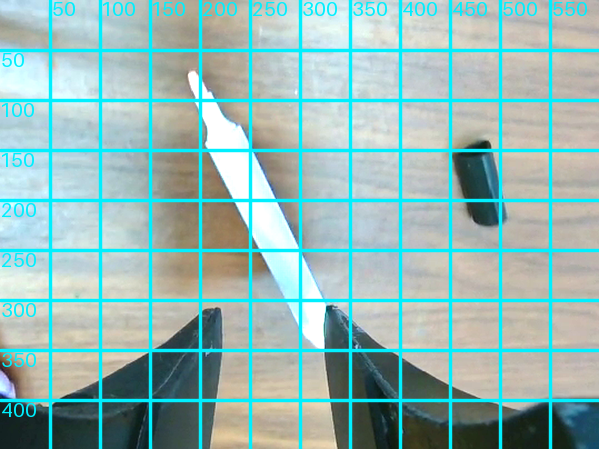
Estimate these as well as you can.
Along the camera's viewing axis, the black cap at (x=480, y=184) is 157 mm out.
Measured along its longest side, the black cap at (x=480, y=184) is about 32 mm.
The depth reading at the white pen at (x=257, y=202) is 151 mm.
